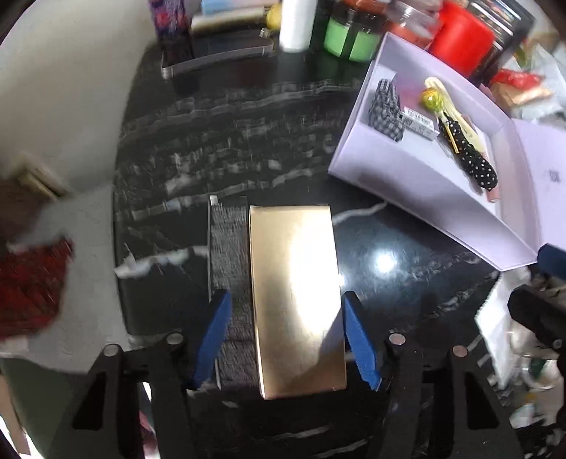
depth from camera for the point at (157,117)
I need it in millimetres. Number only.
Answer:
181
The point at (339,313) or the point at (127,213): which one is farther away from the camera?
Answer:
point at (127,213)
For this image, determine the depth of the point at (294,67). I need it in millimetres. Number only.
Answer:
215
